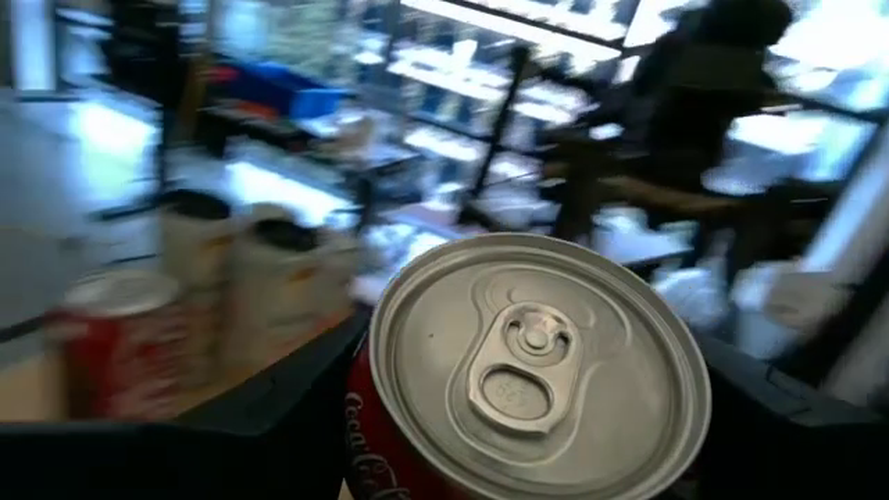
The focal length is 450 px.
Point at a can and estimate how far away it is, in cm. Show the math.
Location: (529, 390)
Edges: (353, 366), (704, 366)
Span in pixels = 704 - 353 = 351 px
True span ≈ 5.8 cm
Depth = focal length * true span / span in pixels = 450 * 5.8 / 351 = 7.4 cm
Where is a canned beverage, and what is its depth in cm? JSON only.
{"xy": [115, 327], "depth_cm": 24.9}
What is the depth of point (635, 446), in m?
0.066
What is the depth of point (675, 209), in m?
0.289
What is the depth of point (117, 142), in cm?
330.1
